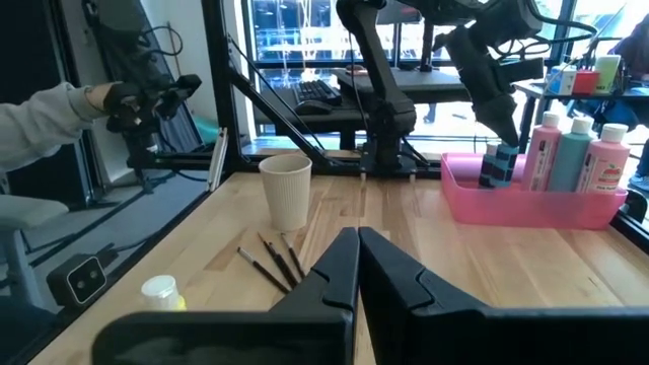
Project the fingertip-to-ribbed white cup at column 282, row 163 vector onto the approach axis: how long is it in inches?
Approximately 16.8 inches.

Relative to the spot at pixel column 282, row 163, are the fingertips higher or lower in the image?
In the image, the fingertips appear lower than the spot at pixel column 282, row 163.

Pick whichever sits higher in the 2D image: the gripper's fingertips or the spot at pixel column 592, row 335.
The gripper's fingertips are higher in the 2D image.

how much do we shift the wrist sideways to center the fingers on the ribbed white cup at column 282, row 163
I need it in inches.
Roughly 3.6 inches to the left for the ribbed white cup at column 282, row 163.

